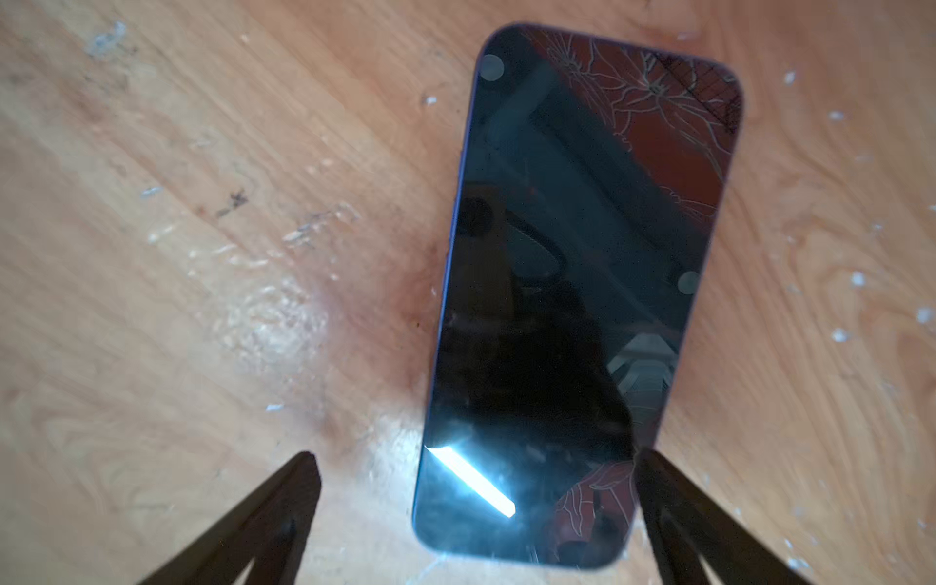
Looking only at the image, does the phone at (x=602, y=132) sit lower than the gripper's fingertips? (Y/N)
N
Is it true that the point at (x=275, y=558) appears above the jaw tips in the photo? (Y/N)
N
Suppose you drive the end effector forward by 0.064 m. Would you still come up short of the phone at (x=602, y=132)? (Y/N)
N
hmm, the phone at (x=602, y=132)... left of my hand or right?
right
